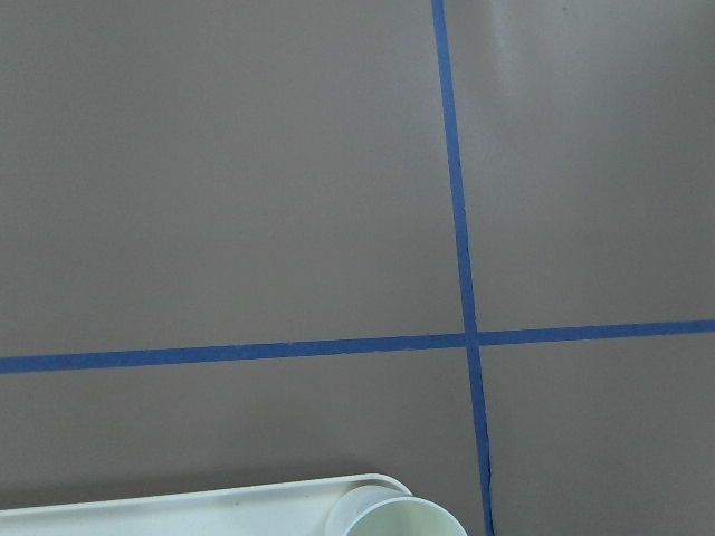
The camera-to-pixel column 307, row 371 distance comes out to 0.353 m.
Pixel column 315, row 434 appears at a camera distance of 0.347 m.
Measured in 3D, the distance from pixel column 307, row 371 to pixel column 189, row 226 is 0.128 m.
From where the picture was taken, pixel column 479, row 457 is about 0.365 m away.
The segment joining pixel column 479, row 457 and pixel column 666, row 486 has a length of 0.151 m.
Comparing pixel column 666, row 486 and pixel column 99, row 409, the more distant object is pixel column 666, row 486.
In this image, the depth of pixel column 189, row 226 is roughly 0.356 m.
